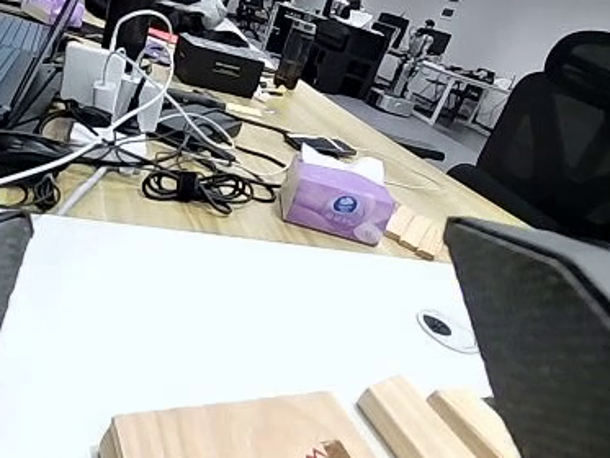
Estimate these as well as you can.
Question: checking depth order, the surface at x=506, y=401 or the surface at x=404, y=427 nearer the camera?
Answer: The surface at x=506, y=401 is closest.

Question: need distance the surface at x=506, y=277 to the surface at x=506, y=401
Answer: Around 0.019 m, point to point.

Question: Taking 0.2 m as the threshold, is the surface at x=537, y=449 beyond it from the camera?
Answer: No

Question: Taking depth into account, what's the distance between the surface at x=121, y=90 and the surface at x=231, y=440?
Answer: The distance is about 0.511 m.

